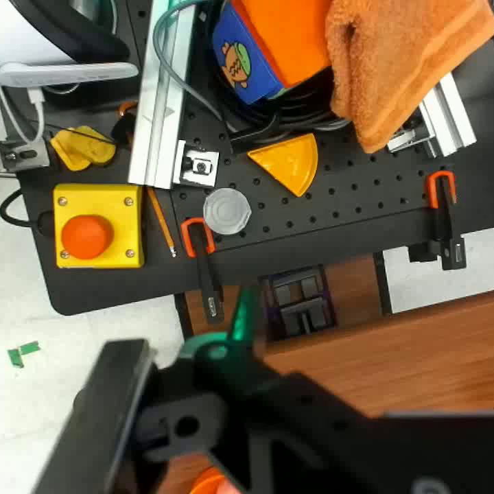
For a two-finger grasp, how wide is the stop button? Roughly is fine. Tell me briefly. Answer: roughly 8cm
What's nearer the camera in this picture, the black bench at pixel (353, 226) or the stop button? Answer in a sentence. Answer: The stop button is in front.
